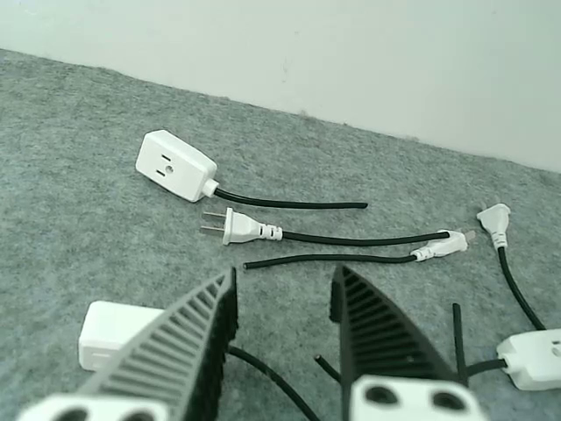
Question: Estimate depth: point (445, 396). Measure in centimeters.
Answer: 7.6 cm

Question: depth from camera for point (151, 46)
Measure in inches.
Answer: 13.8 in

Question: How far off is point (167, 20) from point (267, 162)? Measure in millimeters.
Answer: 148 mm

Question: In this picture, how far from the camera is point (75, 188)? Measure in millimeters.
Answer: 255 mm

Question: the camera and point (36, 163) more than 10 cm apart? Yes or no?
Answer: Yes

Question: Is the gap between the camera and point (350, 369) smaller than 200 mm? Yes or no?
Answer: Yes

